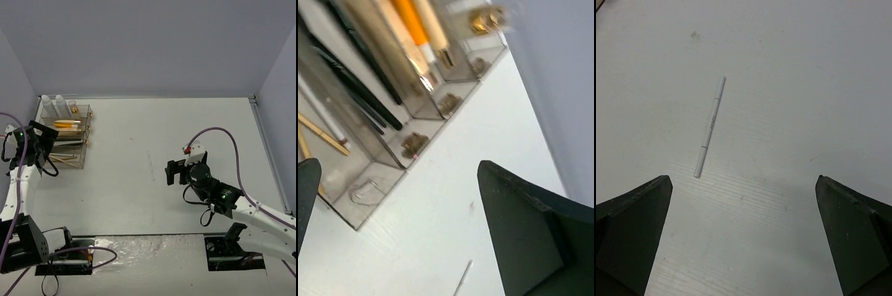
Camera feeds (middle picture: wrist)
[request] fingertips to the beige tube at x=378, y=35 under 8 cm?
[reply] No.
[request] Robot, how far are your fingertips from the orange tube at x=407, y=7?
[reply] 226 mm from the fingertips.
